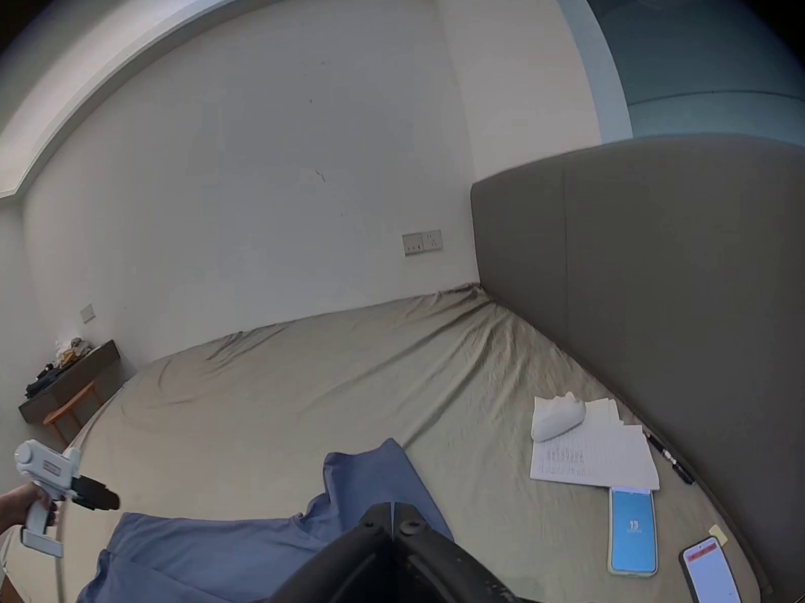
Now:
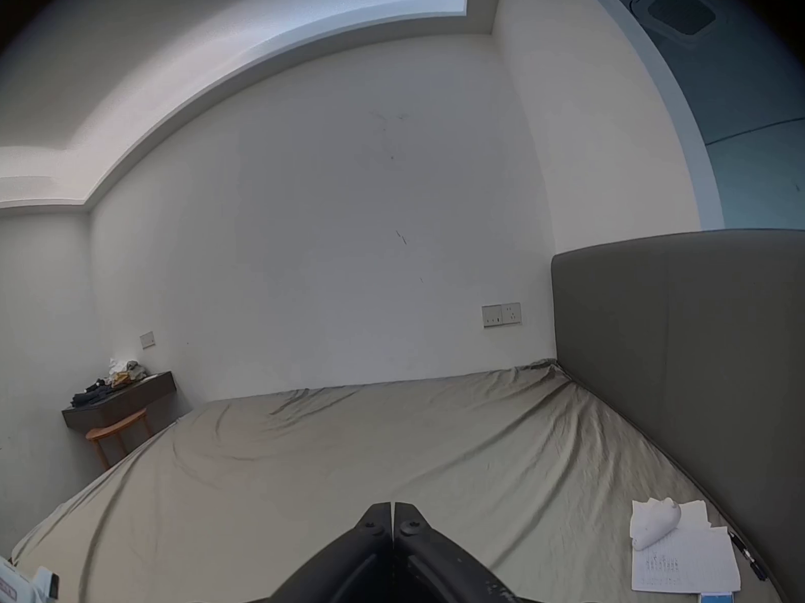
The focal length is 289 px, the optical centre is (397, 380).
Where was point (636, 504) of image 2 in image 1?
[539, 400]
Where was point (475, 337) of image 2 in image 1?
[397, 265]
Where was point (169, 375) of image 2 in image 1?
[111, 344]
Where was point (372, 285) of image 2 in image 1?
[294, 223]
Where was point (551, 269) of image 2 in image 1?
[471, 197]
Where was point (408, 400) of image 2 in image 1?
[332, 329]
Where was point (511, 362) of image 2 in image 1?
[435, 287]
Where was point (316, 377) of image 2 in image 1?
[248, 320]
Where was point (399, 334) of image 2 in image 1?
[322, 267]
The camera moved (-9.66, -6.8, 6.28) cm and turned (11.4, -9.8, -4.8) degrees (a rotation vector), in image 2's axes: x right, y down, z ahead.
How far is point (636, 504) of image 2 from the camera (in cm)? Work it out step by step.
Match in image 1: (539, 400)
Lens distortion: too large to triangulate
Depth ≈ 39.3 cm
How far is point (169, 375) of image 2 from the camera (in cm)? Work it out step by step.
Match in image 1: (111, 344)
Lens distortion: too large to triangulate
Depth ≈ 153.7 cm
